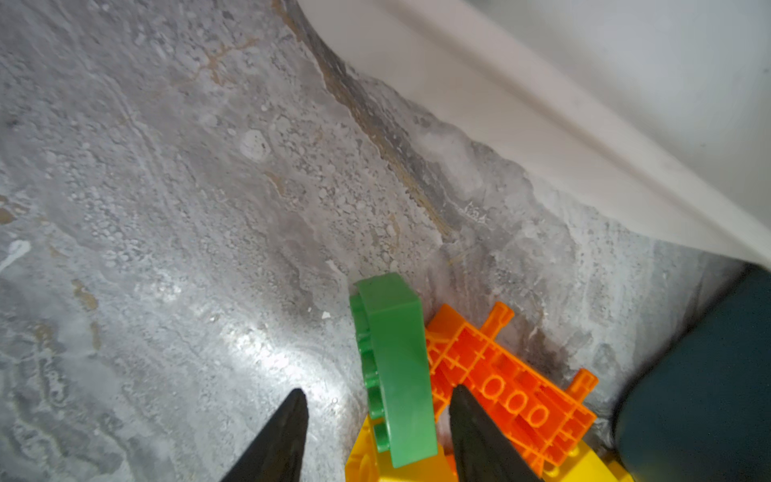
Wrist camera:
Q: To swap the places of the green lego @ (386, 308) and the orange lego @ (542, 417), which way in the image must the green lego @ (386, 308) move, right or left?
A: right
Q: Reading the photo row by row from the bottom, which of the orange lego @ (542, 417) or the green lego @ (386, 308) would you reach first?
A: the orange lego
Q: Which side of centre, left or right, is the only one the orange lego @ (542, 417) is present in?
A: right
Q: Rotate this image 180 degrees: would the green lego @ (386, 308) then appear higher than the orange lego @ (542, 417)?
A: no
